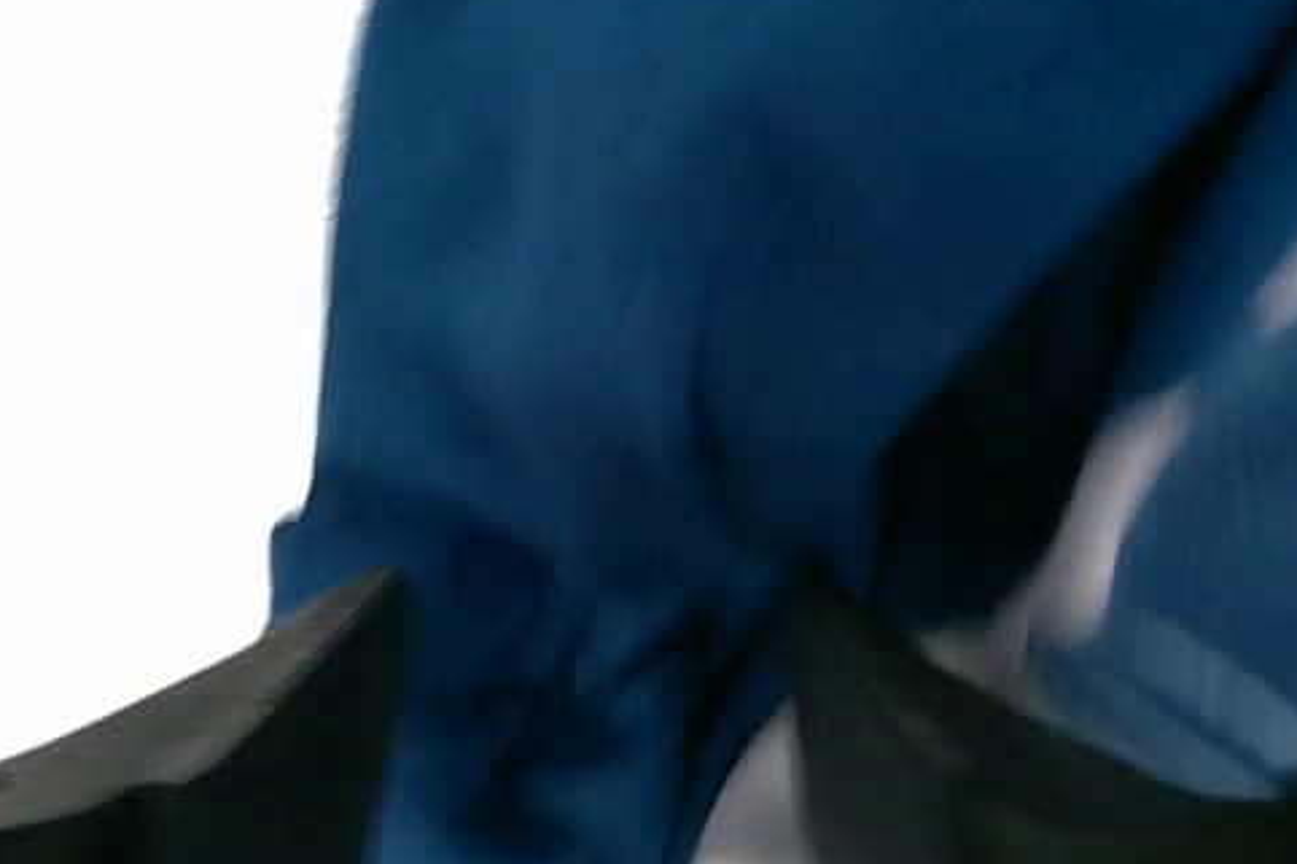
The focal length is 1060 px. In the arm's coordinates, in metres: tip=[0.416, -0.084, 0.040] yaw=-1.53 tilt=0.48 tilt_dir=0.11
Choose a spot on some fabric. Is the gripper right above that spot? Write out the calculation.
Fabric: at (792, 146)
Going straight down, the gripper lands at: (590, 594)
Gap right in the picture ≈ 0.024 m
Gap up in the picture ≈ 0.062 m
Picture right, in the arm's axes = (cos(yaw), sin(yaw)) = (cos(-1.53), sin(-1.53)) = (0.041, -0.999)
Picture up, in the arm's axes = (-sin(yaw), cos(yaw)) = (0.999, 0.041)
Move = gap right × picture right + gap up × picture up = 0.024 × (0.041, -0.999) + 0.062 × (0.999, 0.041) = (0.063, -0.021) m
New position = tip + move = (0.416, -0.084) + (0.063, -0.021) = (0.479, -0.105) m
Length of the move = √(0.063² + (-0.021)²) = 0.066 m
Lined up (within 0.02 m)? 0.066 ≥ 0.02, so no
